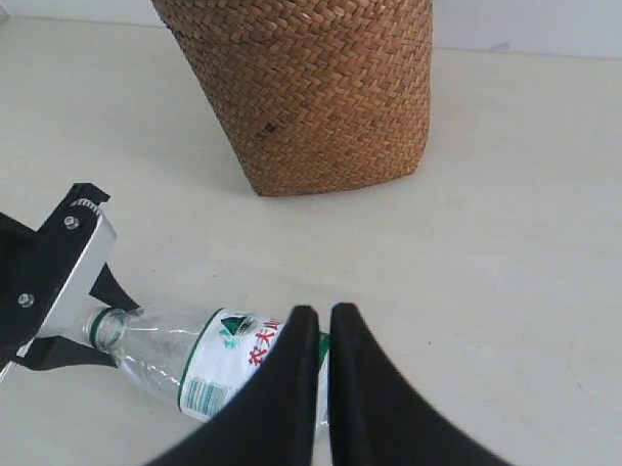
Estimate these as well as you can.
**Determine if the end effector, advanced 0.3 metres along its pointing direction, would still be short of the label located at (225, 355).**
no

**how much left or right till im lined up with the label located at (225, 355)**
Roughly 63 millimetres left.

